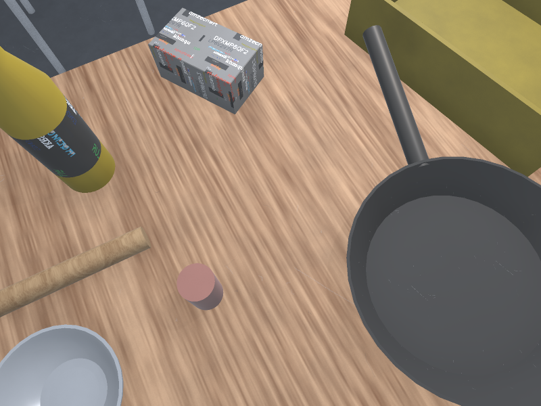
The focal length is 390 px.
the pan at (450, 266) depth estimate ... 41 cm
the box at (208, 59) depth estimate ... 45 cm
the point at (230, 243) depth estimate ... 42 cm
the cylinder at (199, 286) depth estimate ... 35 cm
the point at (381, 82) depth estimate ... 44 cm
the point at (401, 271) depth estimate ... 40 cm
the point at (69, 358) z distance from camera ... 37 cm
